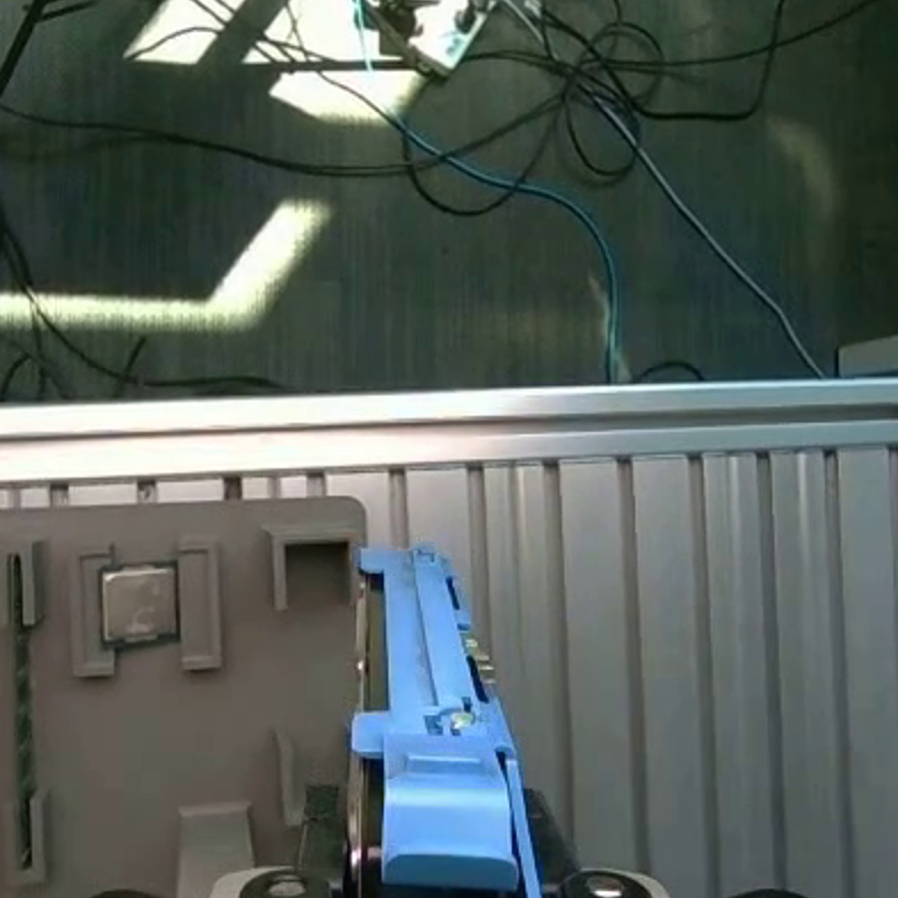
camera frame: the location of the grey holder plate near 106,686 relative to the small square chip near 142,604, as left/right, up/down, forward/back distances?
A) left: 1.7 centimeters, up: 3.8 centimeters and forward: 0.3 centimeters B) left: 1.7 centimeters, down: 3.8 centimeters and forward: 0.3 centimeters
B
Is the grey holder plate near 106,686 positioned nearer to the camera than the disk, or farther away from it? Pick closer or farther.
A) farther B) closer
A
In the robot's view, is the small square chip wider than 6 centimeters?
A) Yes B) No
B
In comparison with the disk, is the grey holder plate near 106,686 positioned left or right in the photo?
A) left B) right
A
